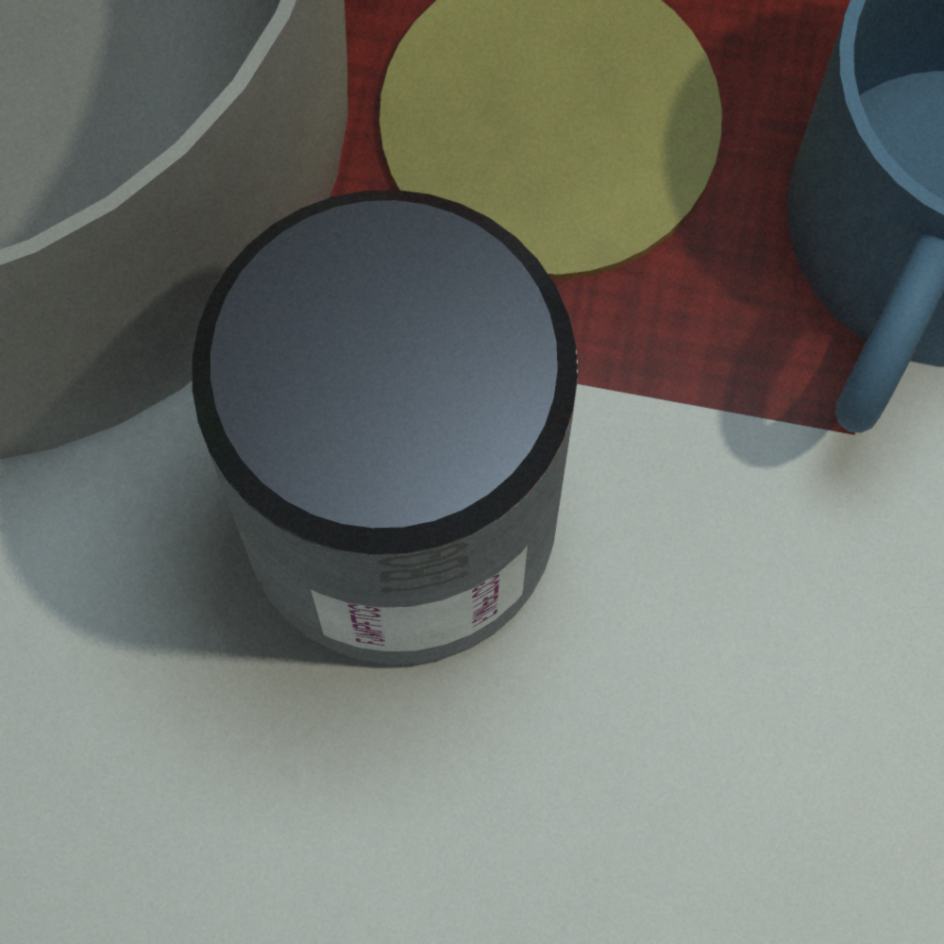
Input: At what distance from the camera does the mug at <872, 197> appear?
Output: About 18.9 inches.
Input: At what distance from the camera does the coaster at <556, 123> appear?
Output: About 21.7 inches.
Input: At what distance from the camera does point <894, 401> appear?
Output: About 21.1 inches.
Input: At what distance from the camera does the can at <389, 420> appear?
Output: About 16.5 inches.
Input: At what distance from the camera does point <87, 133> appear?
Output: About 21.7 inches.
